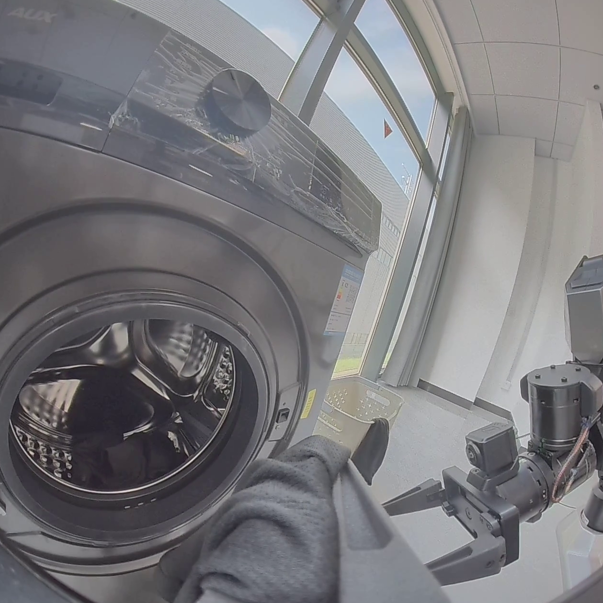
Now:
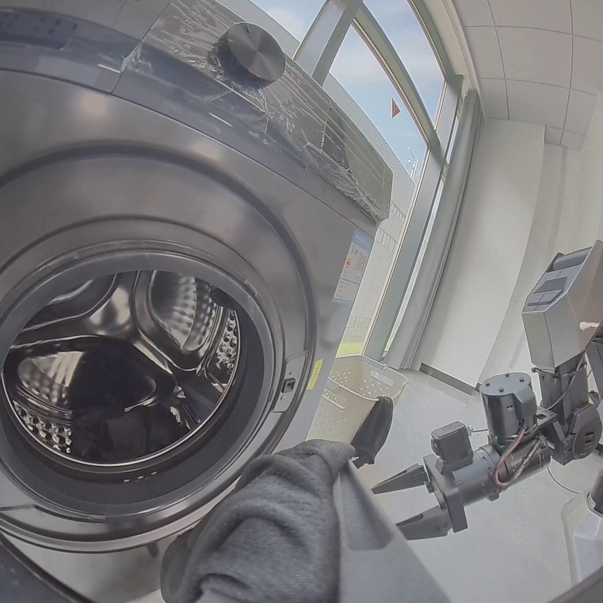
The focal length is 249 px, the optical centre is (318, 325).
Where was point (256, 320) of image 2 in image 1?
[249, 357]
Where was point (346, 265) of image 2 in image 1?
[337, 298]
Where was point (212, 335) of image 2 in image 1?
[209, 361]
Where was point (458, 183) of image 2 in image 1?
[450, 199]
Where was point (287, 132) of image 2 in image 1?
[274, 179]
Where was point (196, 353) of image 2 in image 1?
[193, 379]
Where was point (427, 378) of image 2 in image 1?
[426, 394]
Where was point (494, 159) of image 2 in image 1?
[486, 174]
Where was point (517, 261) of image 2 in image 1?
[512, 274]
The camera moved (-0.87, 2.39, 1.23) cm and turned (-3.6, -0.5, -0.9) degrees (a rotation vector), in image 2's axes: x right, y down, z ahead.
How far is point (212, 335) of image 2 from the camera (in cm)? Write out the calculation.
Same point in image 1: (209, 361)
Lens distortion: small
With the camera's turn undone = (209, 361) rotated by (3.6, 0.5, 0.9) degrees = (212, 343)
Disparity in y = 343 - 335 = 8 px, too small to triangulate
Depth by eye ~ 57.1 cm
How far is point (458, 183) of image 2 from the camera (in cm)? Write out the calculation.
Same point in image 1: (450, 199)
Lens distortion: too large to triangulate
Depth by eye ~ 185.7 cm
